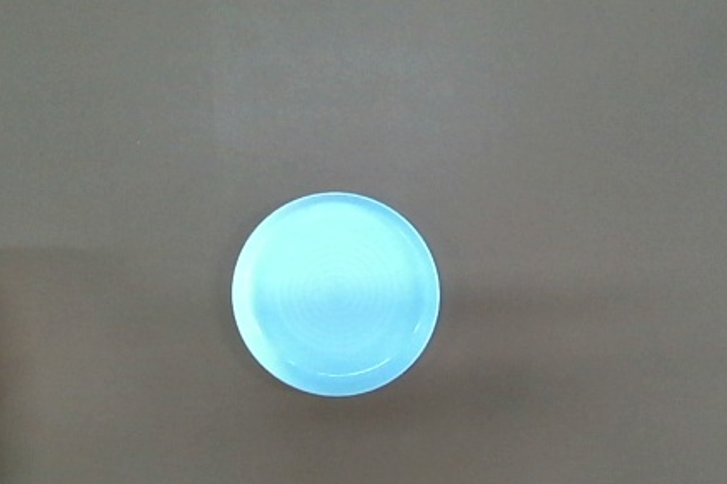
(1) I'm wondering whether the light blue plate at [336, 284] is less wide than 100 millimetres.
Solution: No.
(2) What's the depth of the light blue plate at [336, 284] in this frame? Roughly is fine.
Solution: 0.59 metres from the camera.
